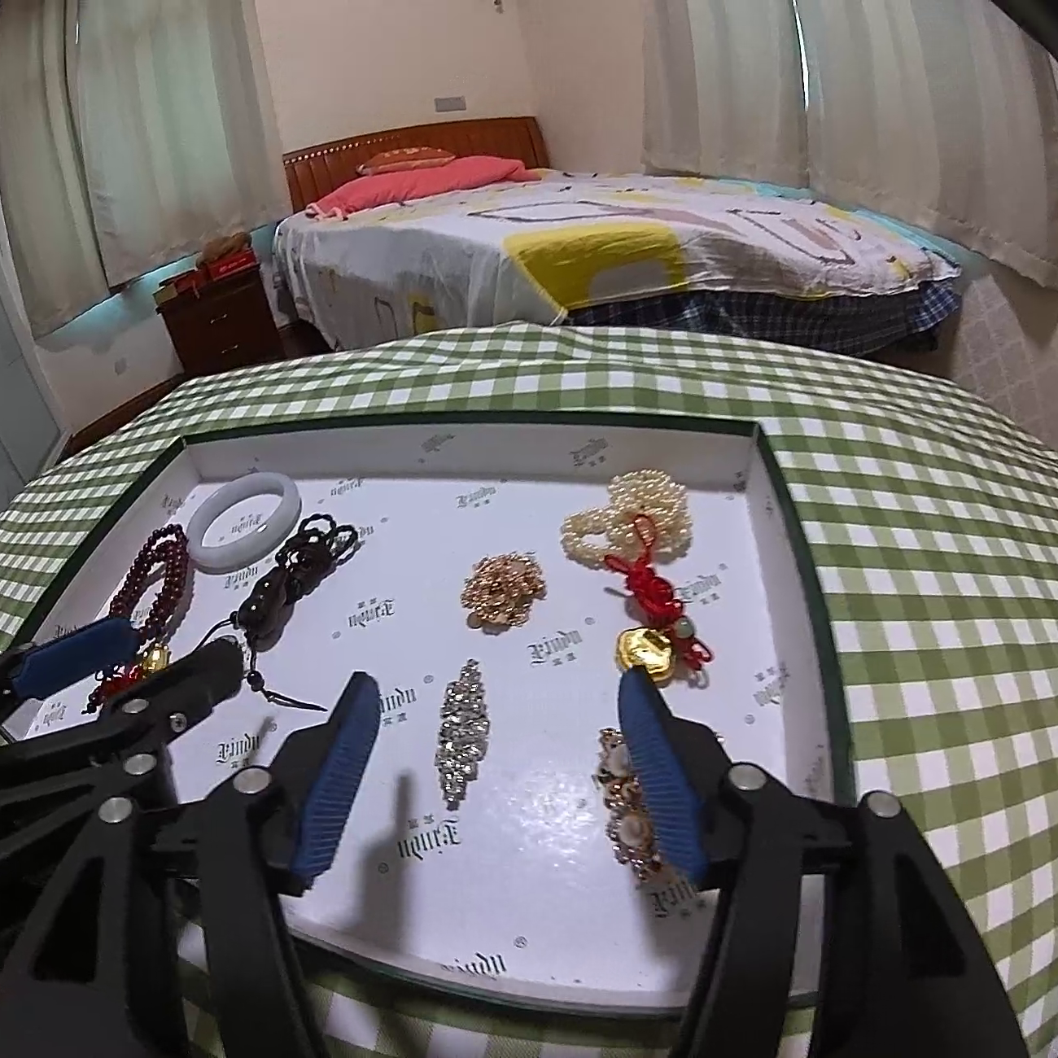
If a scanner read this picture from top to bottom, which of the pearl brooch seen at column 617, row 785 or the pearls seen at column 625, row 513 would get scanned last? Return JSON. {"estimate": "the pearl brooch"}
Suppose the crystal clip seen at column 459, row 732 is centered in the frame; which way should the camera turn to center the pearls seen at column 625, row 513 instead, left or right? Return JSON. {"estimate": "right"}
